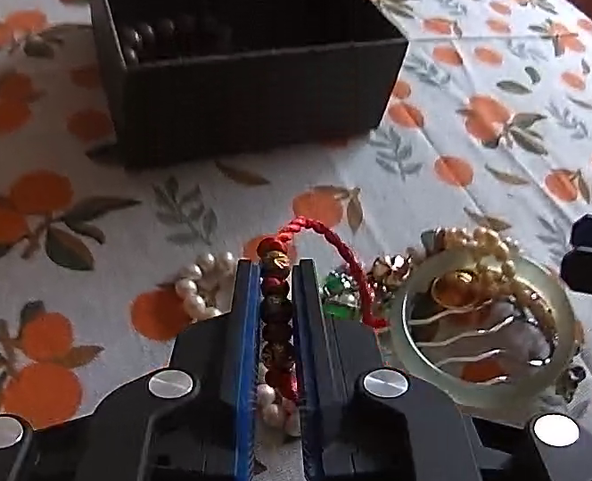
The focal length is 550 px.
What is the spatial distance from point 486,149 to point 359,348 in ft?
0.719

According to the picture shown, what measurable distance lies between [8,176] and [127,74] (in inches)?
3.06

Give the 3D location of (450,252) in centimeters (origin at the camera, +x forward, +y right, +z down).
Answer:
(21.6, 6.2, 0.6)

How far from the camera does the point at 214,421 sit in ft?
0.261

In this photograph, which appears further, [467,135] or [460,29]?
[460,29]

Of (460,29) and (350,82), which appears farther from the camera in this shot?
(460,29)

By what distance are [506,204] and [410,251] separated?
66mm

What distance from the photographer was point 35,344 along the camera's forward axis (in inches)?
6.90

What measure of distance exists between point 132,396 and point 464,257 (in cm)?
16.3

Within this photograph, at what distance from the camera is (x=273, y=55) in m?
0.205

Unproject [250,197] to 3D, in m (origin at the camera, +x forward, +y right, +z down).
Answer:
(0.234, -0.020, -0.018)

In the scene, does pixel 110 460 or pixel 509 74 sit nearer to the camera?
pixel 110 460

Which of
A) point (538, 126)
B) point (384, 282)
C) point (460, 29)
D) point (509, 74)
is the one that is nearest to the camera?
point (384, 282)

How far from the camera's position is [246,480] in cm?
7.5

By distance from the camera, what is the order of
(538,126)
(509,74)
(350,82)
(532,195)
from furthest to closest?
(509,74), (538,126), (532,195), (350,82)

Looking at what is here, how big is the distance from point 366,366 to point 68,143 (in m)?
0.193

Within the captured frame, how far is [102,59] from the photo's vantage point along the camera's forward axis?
0.244 metres

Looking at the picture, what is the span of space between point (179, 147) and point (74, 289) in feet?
0.248

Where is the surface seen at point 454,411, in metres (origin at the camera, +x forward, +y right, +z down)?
(0.077, 0.023, 0.026)

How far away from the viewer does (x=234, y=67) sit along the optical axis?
0.202m

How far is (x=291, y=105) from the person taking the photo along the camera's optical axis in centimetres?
23.2

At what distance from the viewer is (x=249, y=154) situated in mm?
249

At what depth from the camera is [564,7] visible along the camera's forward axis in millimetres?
436
